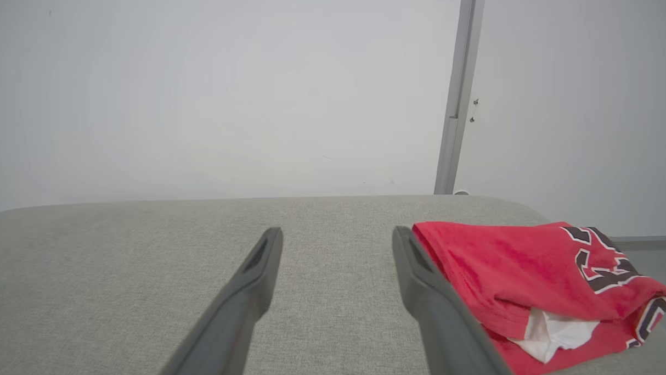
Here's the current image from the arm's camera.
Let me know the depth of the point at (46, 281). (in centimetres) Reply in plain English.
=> Looking through the camera, the point at (46, 281) is about 29.8 cm away.
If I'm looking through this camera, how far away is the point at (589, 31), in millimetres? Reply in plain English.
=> The point at (589, 31) has a depth from the camera of 533 mm.
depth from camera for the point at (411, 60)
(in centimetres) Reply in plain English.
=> The point at (411, 60) sits 52.3 cm from the camera.
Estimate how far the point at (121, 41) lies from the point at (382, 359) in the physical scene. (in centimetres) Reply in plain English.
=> The actual distance between the point at (382, 359) and the point at (121, 41) is close to 68.8 cm.
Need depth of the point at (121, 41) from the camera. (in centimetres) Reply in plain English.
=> From where the picture was taken, the point at (121, 41) is about 51.3 cm away.
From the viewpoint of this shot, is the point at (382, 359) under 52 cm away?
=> yes
